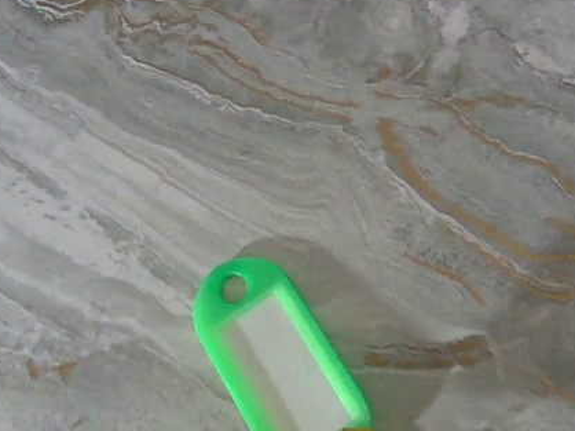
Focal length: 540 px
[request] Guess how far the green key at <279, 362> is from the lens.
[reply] About 0.108 meters.
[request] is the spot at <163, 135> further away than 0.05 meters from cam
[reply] Yes.
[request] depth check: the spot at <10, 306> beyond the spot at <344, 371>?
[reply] Yes.
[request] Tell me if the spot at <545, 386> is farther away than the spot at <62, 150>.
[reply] No.
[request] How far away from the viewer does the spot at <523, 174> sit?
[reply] About 0.106 meters.
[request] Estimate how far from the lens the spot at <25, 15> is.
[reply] About 0.143 meters.
